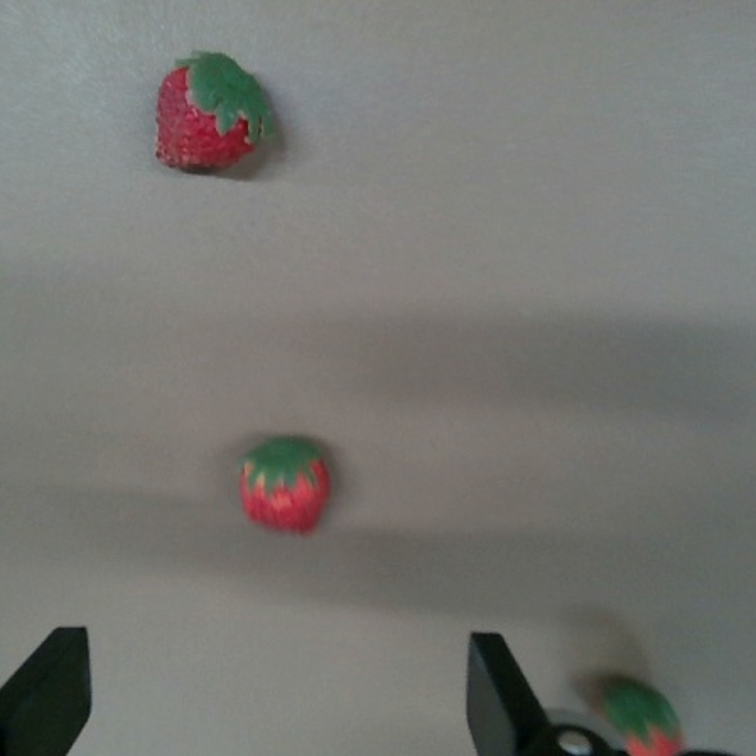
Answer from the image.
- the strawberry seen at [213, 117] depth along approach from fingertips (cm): 3.4
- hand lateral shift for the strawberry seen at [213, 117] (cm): 2.1 to the left
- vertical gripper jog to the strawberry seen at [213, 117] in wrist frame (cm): 13.8 up
